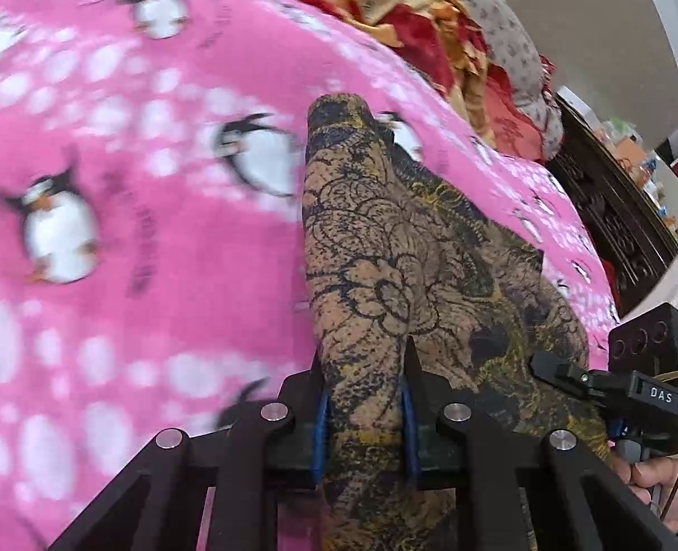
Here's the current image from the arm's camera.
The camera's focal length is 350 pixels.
Q1. Which one is closer to the lens, the pink penguin blanket at pixel [84, 159] or point [631, 229], in this image?
A1. pink penguin blanket at pixel [84, 159]

Q2. What's nearer the camera in this picture, point [350, 24] or point [629, 96]?
A2. point [350, 24]

Q3. what depth is point [266, 463] at
I need it in inches. Digits only.
A3. 2.6

Q4. Tell me how much more distant point [554, 223] is than point [354, 181]. I need it in inches. Digits only.
A4. 12.6

Q5. How far away from the viewer does point [448, 69] sit? I need it in inches. Digits only.
A5. 25.0

Q6. What is the direct line distance between point [354, 181] and the pink penguin blanket at pixel [84, 159]? I need it in inches. Digits only.
A6. 4.5

